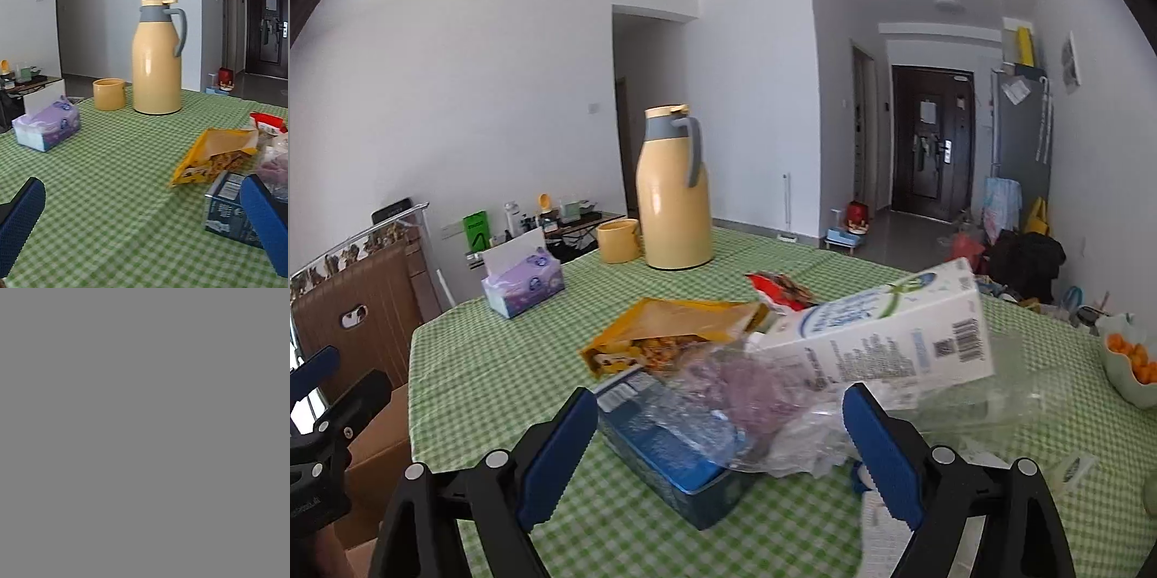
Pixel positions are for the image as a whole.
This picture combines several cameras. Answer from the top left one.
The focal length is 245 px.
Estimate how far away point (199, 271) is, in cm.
21.9
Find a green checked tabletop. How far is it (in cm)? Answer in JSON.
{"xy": [105, 201], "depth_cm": 34.1}
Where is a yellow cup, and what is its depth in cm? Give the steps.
Position in the image: (109, 93)
Endpoints: (93, 95), (125, 94)
Size in pixels = √((125 - 93)² + (95 - 94)²) = 32 px
Actual size ≈ 9.4 cm
Distance = focal length × actual size / size in pixels = 245 × 9.4 / 32 = 72.0 cm
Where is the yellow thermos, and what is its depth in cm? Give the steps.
Position in the image: (156, 57)
Endpoints: (131, 54), (181, 58)
Size in pixels = √((181 - 131)² + (58 - 54)²) = 50 px
Actual size ≈ 13.5 cm
Distance = focal length × actual size / size in pixels = 245 × 13.5 / 50 = 66.2 cm
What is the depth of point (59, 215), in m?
0.308
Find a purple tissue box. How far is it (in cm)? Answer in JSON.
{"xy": [47, 125], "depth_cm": 47.7}
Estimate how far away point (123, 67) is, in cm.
364.1
